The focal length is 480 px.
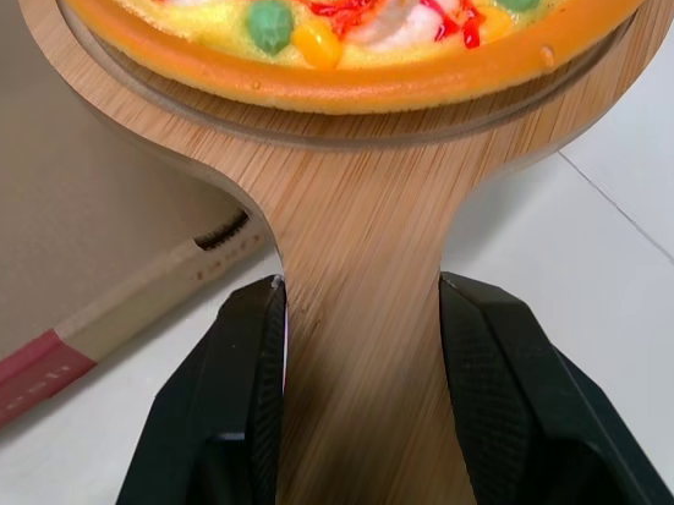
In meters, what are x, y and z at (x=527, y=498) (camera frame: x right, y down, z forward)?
(0.025, 0.033, 0.065)

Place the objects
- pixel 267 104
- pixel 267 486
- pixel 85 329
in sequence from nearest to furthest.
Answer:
1. pixel 267 486
2. pixel 267 104
3. pixel 85 329

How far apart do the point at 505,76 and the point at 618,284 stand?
0.15 meters

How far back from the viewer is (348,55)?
3.93 inches

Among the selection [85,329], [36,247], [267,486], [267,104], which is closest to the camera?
[267,486]

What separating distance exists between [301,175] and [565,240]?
6.01 inches

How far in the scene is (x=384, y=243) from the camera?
100 millimetres

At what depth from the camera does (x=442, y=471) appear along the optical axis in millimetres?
85

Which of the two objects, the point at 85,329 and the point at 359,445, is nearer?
the point at 359,445

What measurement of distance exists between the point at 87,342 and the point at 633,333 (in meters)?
0.21

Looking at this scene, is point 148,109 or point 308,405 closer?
point 308,405

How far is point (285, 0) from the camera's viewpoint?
100 millimetres

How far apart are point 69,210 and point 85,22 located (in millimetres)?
96

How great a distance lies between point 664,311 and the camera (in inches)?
8.14

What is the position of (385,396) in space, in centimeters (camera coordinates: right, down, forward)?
(0.9, 2.7, 8.9)

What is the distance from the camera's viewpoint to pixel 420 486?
8.5 centimetres

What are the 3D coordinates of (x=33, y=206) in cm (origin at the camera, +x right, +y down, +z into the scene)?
(-11.6, -1.8, 17.9)

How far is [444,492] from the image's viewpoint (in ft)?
0.28

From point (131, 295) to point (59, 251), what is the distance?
45 millimetres

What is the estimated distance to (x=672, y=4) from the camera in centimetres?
12.3

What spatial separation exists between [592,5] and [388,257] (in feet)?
0.23

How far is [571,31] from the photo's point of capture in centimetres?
9.9

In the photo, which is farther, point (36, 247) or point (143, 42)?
point (36, 247)
